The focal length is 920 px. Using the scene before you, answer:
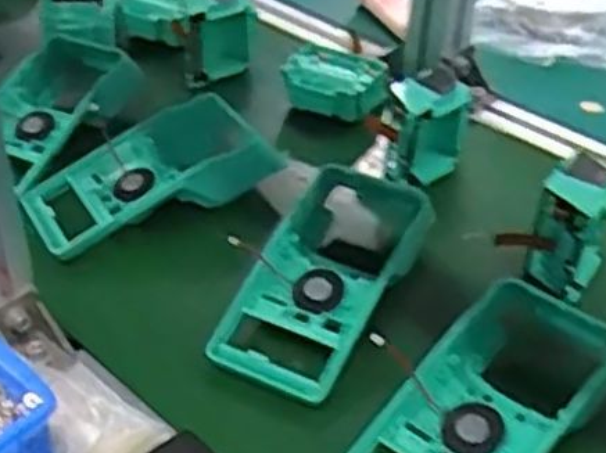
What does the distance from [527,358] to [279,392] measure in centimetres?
17.9

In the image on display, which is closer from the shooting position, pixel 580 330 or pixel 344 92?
pixel 580 330

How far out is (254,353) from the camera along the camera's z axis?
56.6cm

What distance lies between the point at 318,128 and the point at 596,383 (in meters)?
0.368

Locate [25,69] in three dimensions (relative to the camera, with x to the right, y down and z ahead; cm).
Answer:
(-23.0, -13.0, 75.4)

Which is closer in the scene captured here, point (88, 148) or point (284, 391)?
point (284, 391)

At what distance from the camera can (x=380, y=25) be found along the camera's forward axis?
0.986m

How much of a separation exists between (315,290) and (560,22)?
423mm

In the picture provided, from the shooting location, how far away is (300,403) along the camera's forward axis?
1.781 feet

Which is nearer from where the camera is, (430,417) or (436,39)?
(430,417)

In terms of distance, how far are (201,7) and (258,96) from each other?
9.2 centimetres

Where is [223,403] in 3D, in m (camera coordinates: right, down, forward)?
(-0.048, 0.108, 0.555)

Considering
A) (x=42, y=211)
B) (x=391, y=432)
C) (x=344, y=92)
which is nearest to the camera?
(x=391, y=432)

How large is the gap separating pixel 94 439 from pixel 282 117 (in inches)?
15.89

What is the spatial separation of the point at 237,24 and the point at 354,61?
0.356ft

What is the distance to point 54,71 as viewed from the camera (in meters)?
0.780

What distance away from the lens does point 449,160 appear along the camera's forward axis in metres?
0.731

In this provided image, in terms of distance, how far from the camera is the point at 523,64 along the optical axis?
0.838 metres

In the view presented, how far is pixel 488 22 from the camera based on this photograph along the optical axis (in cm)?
84.7

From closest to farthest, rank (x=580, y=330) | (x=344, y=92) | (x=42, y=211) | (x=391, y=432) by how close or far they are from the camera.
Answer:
(x=391, y=432) < (x=580, y=330) < (x=42, y=211) < (x=344, y=92)

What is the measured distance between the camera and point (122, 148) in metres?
0.699

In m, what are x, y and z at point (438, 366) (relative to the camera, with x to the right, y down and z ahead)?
(0.078, 0.081, 0.537)

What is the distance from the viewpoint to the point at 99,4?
2.916 ft
